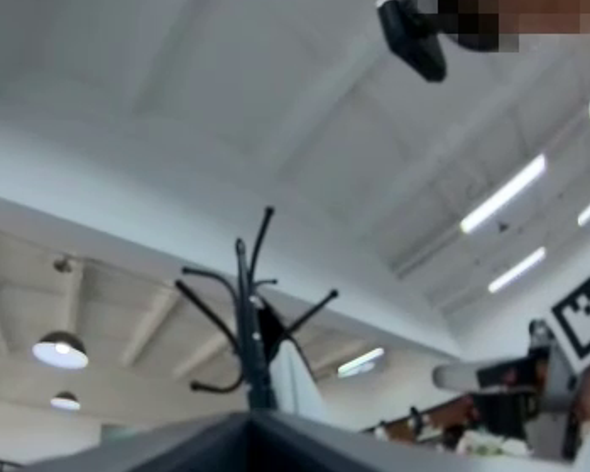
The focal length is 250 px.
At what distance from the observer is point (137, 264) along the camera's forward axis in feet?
3.664

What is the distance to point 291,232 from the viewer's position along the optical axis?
2.348 m

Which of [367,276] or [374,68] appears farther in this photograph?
[367,276]

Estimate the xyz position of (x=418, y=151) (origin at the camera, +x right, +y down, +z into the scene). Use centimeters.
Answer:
(150.2, -104.7, 306.5)

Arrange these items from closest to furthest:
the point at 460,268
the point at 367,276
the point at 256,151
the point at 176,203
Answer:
the point at 176,203 → the point at 256,151 → the point at 367,276 → the point at 460,268

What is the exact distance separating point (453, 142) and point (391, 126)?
874 millimetres

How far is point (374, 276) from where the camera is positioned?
3291mm

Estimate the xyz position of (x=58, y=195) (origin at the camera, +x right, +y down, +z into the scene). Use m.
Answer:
(-1.078, -0.244, 0.894)

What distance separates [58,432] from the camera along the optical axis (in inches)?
103.20

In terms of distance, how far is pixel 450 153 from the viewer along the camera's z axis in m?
2.996

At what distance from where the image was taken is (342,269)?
8.652 feet

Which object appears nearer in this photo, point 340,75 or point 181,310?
point 340,75

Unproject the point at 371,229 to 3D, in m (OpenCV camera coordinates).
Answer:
(1.050, -0.107, 3.581)

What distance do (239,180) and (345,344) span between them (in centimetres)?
447.3

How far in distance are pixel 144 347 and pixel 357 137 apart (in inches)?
200.69

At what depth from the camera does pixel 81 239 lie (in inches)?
36.06

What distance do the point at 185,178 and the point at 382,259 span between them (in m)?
3.345

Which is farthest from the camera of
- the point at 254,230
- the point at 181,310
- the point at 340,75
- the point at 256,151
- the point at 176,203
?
the point at 181,310

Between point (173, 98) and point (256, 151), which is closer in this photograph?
point (173, 98)

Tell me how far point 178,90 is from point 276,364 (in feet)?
7.909

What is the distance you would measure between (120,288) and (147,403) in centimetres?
330.5

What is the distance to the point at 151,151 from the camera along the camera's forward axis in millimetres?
1689

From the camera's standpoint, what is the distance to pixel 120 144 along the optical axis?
150.3 cm
